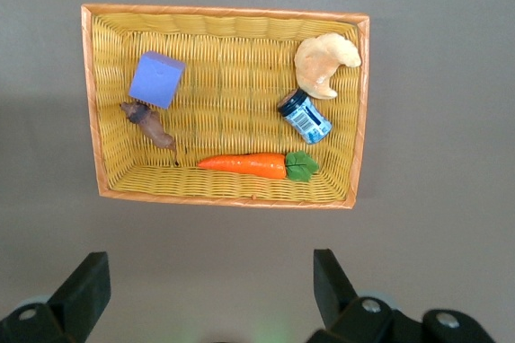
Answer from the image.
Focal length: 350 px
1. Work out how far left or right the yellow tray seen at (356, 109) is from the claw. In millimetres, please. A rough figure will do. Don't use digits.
right: one hundred eighty-nine millimetres
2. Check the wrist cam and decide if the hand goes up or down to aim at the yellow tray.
up
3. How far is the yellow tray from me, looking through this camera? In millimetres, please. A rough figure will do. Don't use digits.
five hundred three millimetres
